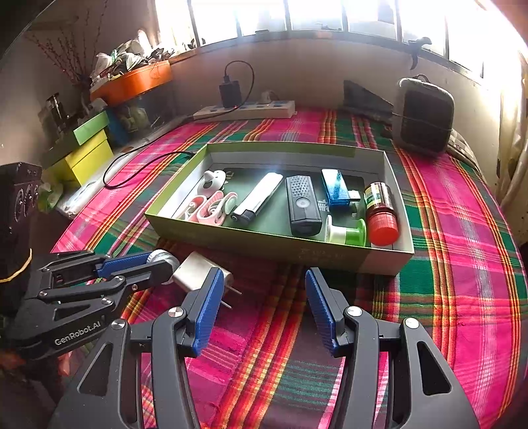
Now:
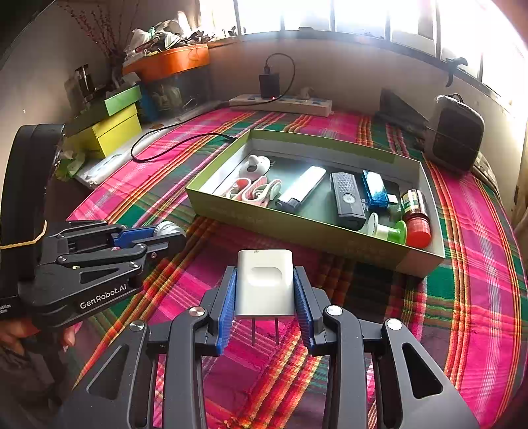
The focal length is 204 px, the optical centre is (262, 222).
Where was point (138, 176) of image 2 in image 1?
[109, 203]
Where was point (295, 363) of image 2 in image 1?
[258, 375]
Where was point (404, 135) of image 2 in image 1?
[371, 124]
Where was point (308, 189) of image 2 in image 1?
[263, 198]
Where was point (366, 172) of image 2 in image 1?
[326, 171]
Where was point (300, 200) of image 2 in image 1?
[255, 210]
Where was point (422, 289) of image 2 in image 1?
[394, 288]
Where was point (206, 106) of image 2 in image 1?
[173, 123]
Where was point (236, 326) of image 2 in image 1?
hidden
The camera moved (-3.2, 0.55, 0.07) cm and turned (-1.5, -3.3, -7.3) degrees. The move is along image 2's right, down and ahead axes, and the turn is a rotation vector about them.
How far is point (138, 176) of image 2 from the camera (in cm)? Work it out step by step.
Match in image 1: (109, 203)
Lens distortion: too large to triangulate
Estimated depth ≈ 29.0 cm
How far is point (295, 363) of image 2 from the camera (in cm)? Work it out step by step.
Match in image 1: (258, 375)
Lens distortion: too large to triangulate
Estimated depth ≈ 11.2 cm
